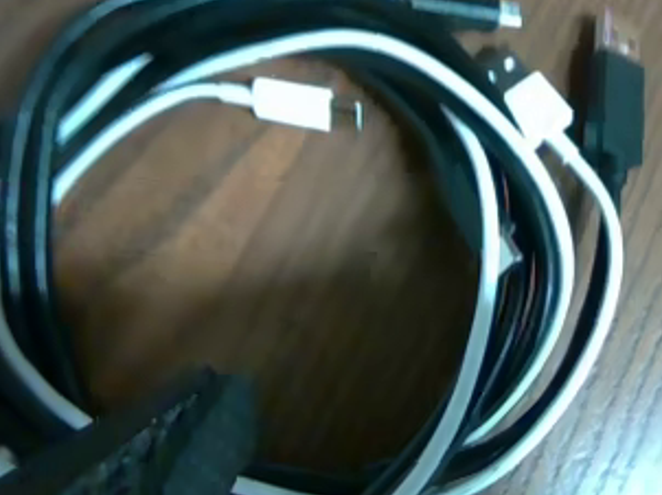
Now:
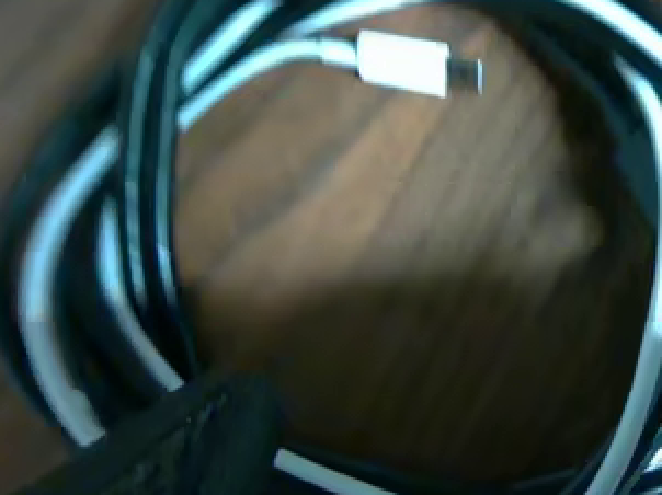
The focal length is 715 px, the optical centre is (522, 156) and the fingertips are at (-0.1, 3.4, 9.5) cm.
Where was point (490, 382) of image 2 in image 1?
[342, 379]
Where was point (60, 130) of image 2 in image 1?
out of view
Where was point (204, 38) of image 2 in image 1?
[76, 99]
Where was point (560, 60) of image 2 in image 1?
[399, 105]
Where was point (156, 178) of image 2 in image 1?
[35, 222]
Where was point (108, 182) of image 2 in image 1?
out of view
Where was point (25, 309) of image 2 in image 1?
out of view
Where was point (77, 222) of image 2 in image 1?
out of view
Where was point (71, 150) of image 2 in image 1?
out of view
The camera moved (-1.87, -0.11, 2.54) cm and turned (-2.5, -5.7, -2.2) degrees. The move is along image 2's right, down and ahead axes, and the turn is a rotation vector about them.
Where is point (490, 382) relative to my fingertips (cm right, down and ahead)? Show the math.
In image 1: (342, 379)
Lens distortion: small
With the camera's turn undone = (342, 379) rotated by (2.5, 5.7, 2.2) degrees = (410, 336)
Parallax in x = 410 - 490 = -80 px
Pixels from centre = 410 - 522 = -112 px
Depth = (focal length × move right - pixels from centre × move ahead) / parallax = (715 × (-1.87) - (-112) × 2.54) / (-80) = (-1337.05 - (-284.48)) / (-80) = -1052.57 / (-80) = 13.2 cm
Right of the camera = (x - centre x) × depth / focal length = (490 - 522) × 13.2 / 715 = -0.6 cm
Down from the camera = (y - centre y) × depth / focal length = (382 - 156) × 13.2 / 715 = 4.2 cm
Offset = (right, down, depth) - fingertips = (-0.6, 4.2, 13.2) - (-0.1, 3.4, 9.5) = (-0.5, 0.8, 3.7) cm
Between the fingers? no
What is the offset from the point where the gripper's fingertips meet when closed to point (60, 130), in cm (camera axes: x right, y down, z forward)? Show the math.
In image 1: out of view, so can't triangulate
Estimated depth ≈ 12.2 cm
Right of the camera = (x - centre x) × depth / focal length = (60 - 522) × 12.2 / 715 = -7.9 cm
Down from the camera = (y - centre y) × depth / focal length = (130 - 156) × 12.2 / 715 = -0.4 cm
Offset = (right, down, depth) - fingertips = (-7.9, -0.4, 12.2) - (-0.1, 3.4, 9.5) = (-7.8, -3.8, 2.7) cm
Between the fingers? no
